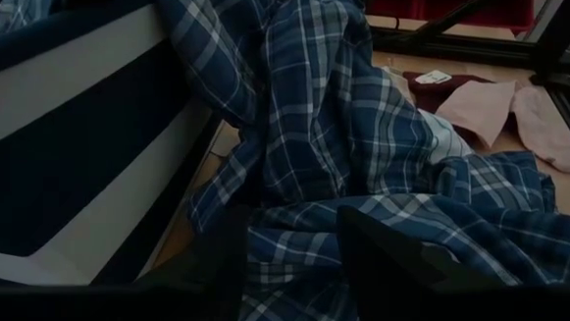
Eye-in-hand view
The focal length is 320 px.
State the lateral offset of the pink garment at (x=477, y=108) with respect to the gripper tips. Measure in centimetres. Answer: right: 27.6cm
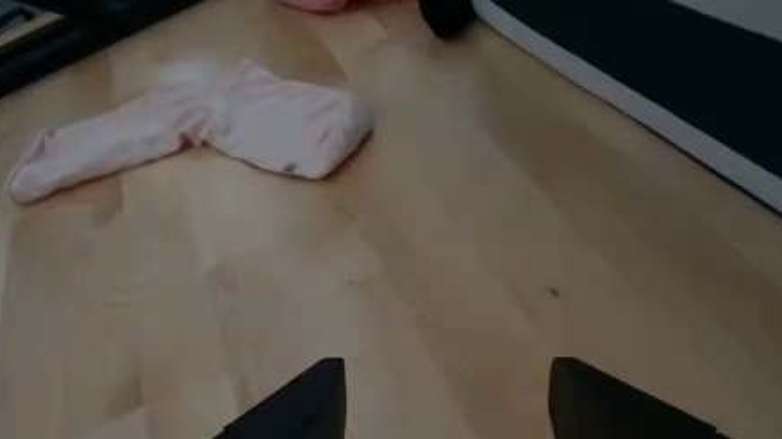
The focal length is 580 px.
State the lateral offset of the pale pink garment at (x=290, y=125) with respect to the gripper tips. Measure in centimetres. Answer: left: 7.6cm
